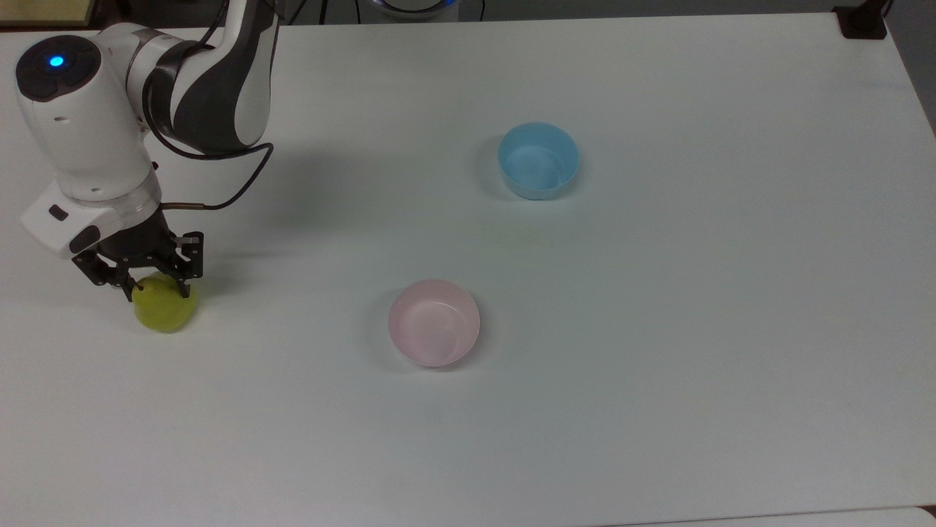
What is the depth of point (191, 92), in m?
0.606
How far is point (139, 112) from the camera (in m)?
0.629
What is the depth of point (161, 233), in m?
0.722
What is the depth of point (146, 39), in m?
0.623
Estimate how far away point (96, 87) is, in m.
0.550
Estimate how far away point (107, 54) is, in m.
0.571
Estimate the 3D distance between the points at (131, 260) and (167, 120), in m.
0.214
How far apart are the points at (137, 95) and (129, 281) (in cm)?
28.4
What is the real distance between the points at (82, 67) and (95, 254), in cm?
27.1
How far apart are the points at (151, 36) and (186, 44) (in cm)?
3.2
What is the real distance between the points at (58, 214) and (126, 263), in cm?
12.5
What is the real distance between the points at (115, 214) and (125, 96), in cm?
12.1
